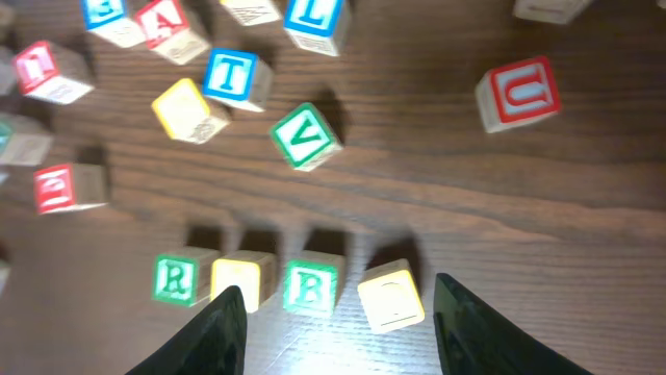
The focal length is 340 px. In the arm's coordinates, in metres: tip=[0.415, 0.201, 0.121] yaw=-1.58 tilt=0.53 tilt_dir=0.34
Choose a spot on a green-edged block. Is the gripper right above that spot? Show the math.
Green-edged block: pixel (177, 269)
Where the gripper would land: (369, 252)
Offset right in the image ≈ -0.119 m
Offset up in the image ≈ -0.011 m
Image right, in the arm's axes = (cos(yaw), sin(yaw)) = (cos(-1.58), sin(-1.58)) = (-0.009, -1.000)
Image up, in the arm's axes = (-sin(yaw), cos(yaw)) = (1.000, -0.009)
Move = offset right × image right + offset up × image up = -0.119 × (-0.009, -1.000) + (-0.011) × (1.000, -0.009) = (-0.010, 0.119) m
Goal = tip + move = (0.415, 0.201) + (-0.010, 0.119) = (0.405, 0.320) m
Length of the move = √((-0.010)² + 0.119²) = 0.119 m
Lined up (within 0.02 m)? 0.119 ≥ 0.02, so no
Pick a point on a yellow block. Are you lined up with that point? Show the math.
Yellow block: pixel (387, 288)
Where the gripper would land: (369, 252)
Offset right in the image ≈ 0.013 m
Offset up in the image ≈ -0.016 m
Image right, in the arm's axes = (cos(yaw), sin(yaw)) = (cos(-1.58), sin(-1.58)) = (-0.009, -1.000)
Image up, in the arm's axes = (-sin(yaw), cos(yaw)) = (1.000, -0.009)
Move = offset right × image right + offset up × image up = 0.013 × (-0.009, -1.000) + (-0.016) × (1.000, -0.009) = (-0.016, -0.013) m
Goal = tip + move = (0.415, 0.201) + (-0.016, -0.013) = (0.399, 0.188) m
Length of the move = √((-0.016)² + (-0.013)²) = 0.021 m
Lined up (within 0.02 m)? 0.021 ≥ 0.02, so no
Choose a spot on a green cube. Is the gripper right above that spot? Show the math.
Green cube: pixel (306, 141)
Where the gripper would land: (369, 252)
Offset right in the image ≈ -0.034 m
Offset up in the image ≈ 0.068 m
Image right, in the arm's axes = (cos(yaw), sin(yaw)) = (cos(-1.58), sin(-1.58)) = (-0.009, -1.000)
Image up, in the arm's axes = (-sin(yaw), cos(yaw)) = (1.000, -0.009)
Move = offset right × image right + offset up × image up = -0.034 × (-0.009, -1.000) + 0.068 × (1.000, -0.009) = (0.068, 0.033) m
Goal = tip + move = (0.415, 0.201) + (0.068, 0.033) = (0.483, 0.234) m
Length of the move = √(0.068² + 0.033²) = 0.076 m
Lined up (within 0.02 m)? 0.076 ≥ 0.02, so no
